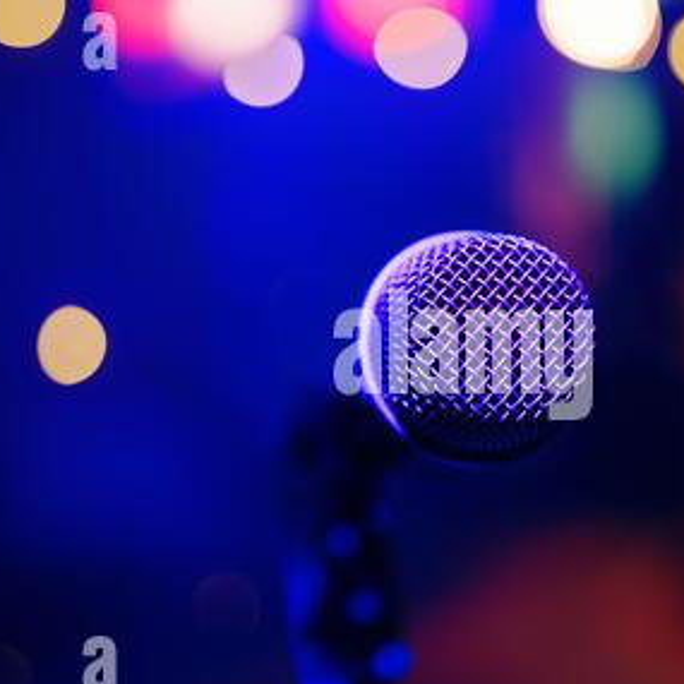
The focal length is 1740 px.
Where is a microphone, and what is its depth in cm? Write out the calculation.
Location: (478, 344)
Edges: (358, 332), (591, 356)
Size in the image = √((591 − 358)² + (356 − 332)²) = 234 px
True size ≈ 5.1 cm
Depth = focal length × true size ÷ size in the image = 1740 × 5.1 ÷ 234 = 37.9 cm
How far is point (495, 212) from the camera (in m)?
0.519
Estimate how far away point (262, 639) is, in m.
0.518
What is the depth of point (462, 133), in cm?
51.9
